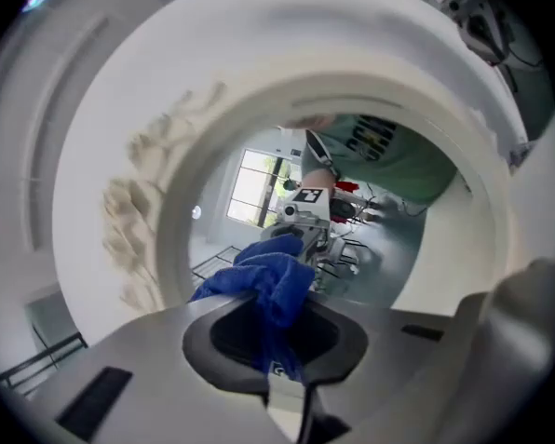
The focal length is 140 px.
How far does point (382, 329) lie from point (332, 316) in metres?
0.026

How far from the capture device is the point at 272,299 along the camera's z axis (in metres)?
0.080

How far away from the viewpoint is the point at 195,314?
6.0 cm

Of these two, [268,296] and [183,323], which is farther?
[268,296]

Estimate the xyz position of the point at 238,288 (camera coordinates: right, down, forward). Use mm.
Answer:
(-26, 45, 89)

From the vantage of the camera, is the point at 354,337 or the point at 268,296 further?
the point at 268,296

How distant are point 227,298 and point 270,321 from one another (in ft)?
0.100

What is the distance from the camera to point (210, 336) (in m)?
0.048

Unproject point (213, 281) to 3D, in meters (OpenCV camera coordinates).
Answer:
(-0.046, 0.044, 0.092)

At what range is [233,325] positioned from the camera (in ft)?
0.215

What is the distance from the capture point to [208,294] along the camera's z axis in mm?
88

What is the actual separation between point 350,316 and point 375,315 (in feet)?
0.045

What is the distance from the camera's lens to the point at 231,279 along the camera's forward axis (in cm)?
9.1

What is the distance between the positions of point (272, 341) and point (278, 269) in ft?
0.162

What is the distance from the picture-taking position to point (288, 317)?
0.249ft

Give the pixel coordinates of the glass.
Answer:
[396,250]

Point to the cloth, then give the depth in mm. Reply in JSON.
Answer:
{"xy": [268, 280], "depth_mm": 89}

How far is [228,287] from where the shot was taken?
0.294 ft
